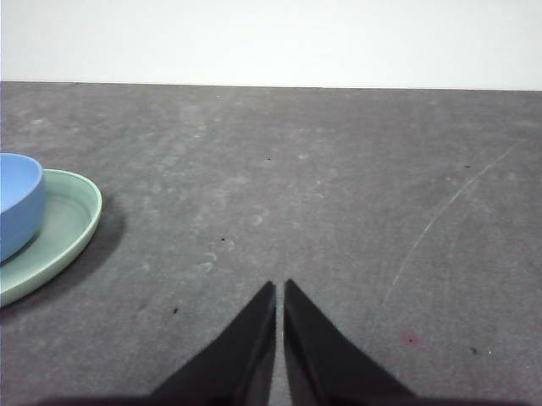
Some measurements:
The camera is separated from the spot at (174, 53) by 688 millimetres.
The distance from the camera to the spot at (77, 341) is 248 millimetres.
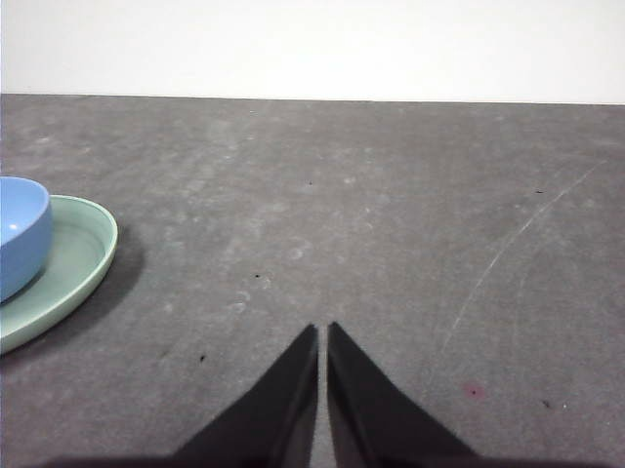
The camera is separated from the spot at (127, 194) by 446 millimetres.
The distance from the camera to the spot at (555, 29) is 603 millimetres.
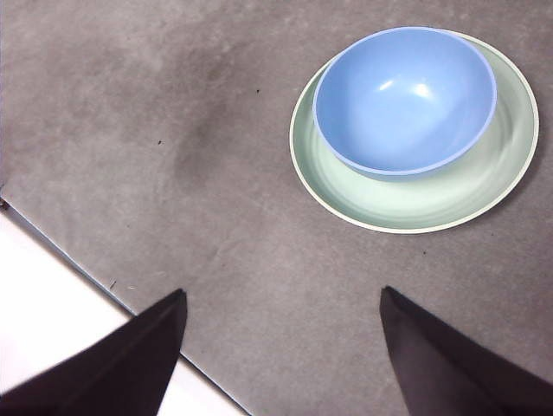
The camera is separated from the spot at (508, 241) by 296 millimetres.
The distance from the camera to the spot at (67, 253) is 412 millimetres.
